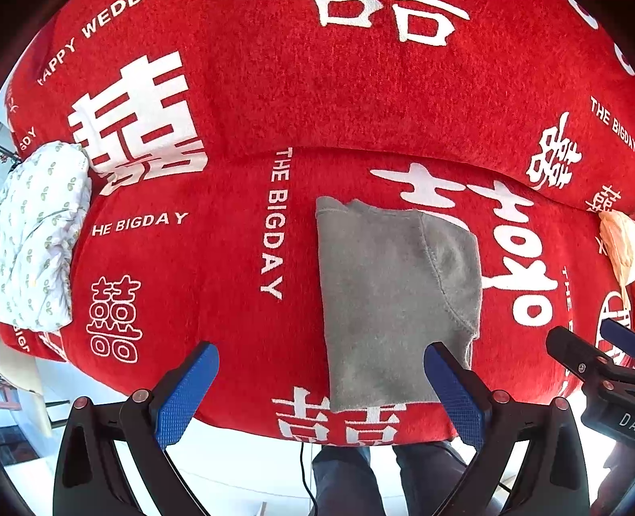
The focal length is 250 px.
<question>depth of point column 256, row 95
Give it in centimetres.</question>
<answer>Around 33.1 centimetres.</answer>
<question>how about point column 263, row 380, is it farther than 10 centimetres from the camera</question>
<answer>yep</answer>
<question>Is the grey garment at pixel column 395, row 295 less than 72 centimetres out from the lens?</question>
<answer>yep</answer>
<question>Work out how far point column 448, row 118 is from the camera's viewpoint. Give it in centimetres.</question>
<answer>About 30.8 centimetres from the camera.</answer>
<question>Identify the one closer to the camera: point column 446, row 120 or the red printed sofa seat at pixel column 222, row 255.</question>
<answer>Point column 446, row 120 is nearer the lens.</answer>
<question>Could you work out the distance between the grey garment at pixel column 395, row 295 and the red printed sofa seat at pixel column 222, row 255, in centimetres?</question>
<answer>~28.3 centimetres</answer>
